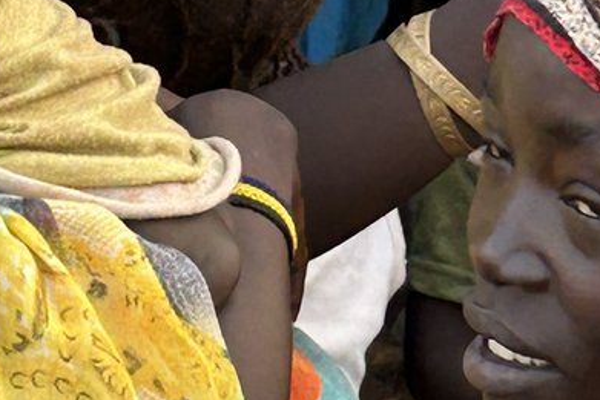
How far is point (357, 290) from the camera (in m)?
2.721
